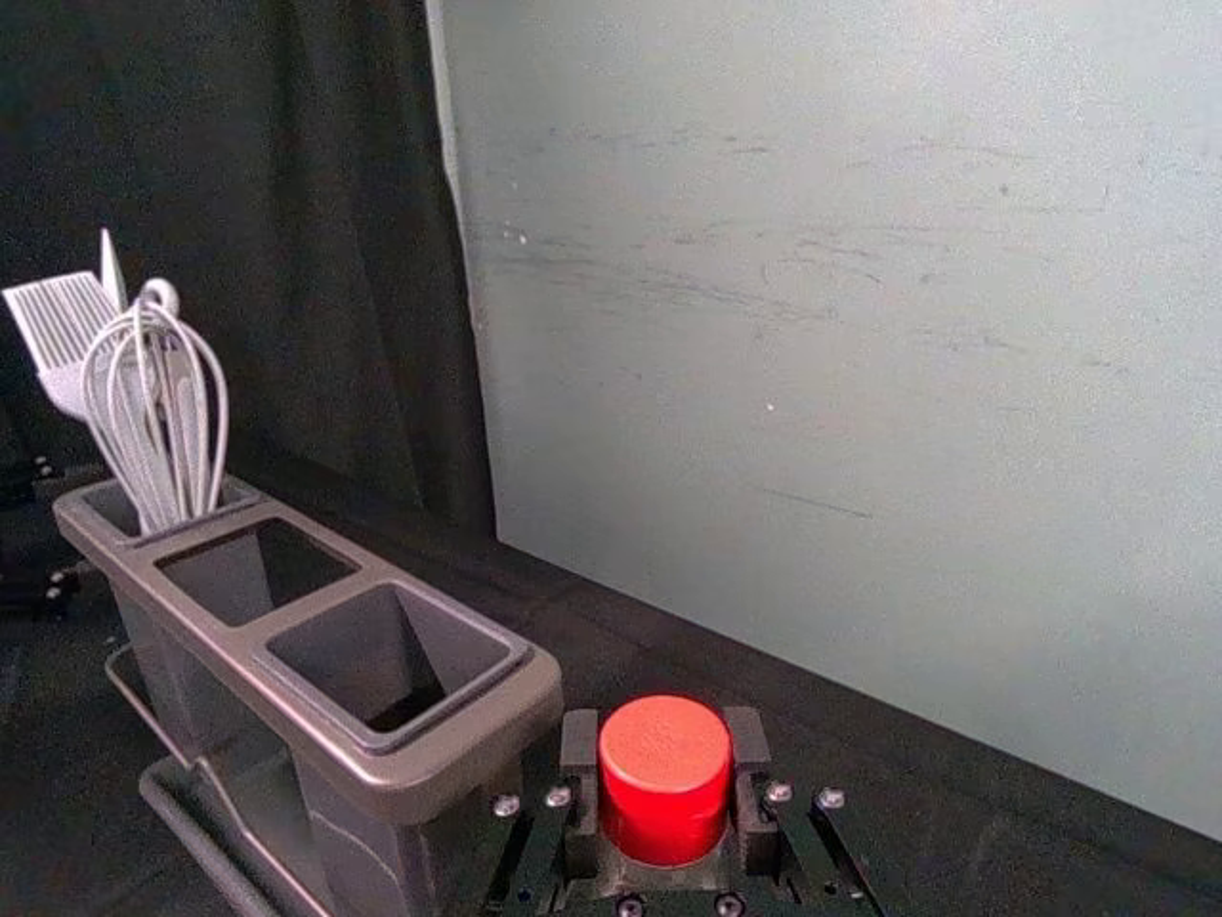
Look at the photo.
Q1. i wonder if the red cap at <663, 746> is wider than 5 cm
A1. No

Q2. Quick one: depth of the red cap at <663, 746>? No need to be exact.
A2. 6 in

